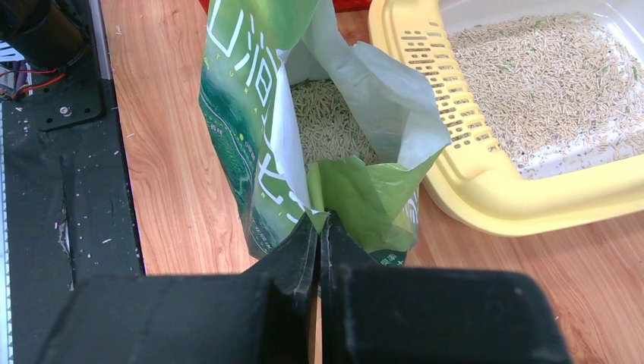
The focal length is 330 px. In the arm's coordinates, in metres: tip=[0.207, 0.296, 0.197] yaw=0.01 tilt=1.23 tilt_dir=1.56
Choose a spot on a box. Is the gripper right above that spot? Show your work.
Box: pixel (486, 189)
Going straight down, the gripper lands at: (305, 219)
Error right in the image ≈ 0.133 m
Error up in the image ≈ 0.042 m
Image right, in the arm's axes = (cos(yaw), sin(yaw)) = (cos(0.01), sin(0.01)) = (1.000, 0.010)
Image up, in the arm's axes = (-sin(yaw), cos(yaw)) = (-0.010, 1.000)
Move = error right × image right + error up × image up = 0.133 × (1.000, 0.010) + 0.042 × (-0.010, 1.000) = (0.133, 0.043) m
Goal = tip + move = (0.207, 0.296) + (0.133, 0.043) = (0.340, 0.339) m
Length of the move = √(0.133² + 0.043²) = 0.140 m
Lined up (within 0.02 m)? 0.140 ≥ 0.02, so no
